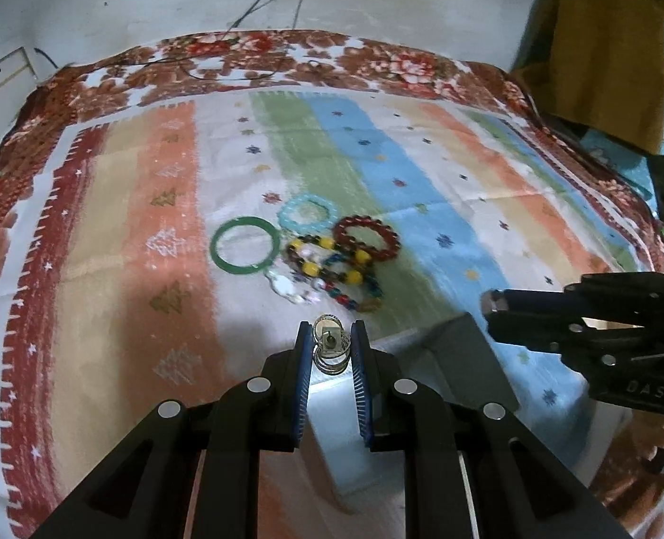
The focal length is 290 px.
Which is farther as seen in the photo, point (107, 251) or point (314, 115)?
point (314, 115)

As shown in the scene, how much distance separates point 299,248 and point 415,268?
13.0cm

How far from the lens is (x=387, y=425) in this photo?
6.8 cm

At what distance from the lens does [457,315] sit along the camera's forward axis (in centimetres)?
20.2

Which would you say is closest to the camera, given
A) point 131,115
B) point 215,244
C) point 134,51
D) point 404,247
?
point 215,244

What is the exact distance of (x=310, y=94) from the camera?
0.564 metres

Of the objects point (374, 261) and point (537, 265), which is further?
point (537, 265)

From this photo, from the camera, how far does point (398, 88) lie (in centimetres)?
73.2

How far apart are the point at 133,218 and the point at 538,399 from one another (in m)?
0.498

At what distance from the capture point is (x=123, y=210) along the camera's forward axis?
0.287m

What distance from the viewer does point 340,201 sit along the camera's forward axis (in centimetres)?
36.3

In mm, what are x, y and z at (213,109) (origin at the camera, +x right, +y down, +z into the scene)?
(-227, -305, 463)

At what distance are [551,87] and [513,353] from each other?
4.339 feet

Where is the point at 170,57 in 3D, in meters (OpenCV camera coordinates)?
(-0.471, -0.612, 0.578)

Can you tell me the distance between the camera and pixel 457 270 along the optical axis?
1.068ft

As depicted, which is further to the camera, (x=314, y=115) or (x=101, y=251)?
(x=314, y=115)

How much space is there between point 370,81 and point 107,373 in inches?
34.83

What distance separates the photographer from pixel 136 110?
17.26 inches

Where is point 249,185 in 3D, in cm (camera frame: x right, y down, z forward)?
(-10.5, -10.6, 34.9)

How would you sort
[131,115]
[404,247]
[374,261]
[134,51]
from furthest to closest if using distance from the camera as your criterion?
[134,51] > [131,115] > [404,247] > [374,261]

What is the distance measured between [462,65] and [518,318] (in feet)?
3.917

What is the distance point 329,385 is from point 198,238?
19.9cm

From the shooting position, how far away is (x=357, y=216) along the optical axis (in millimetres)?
348
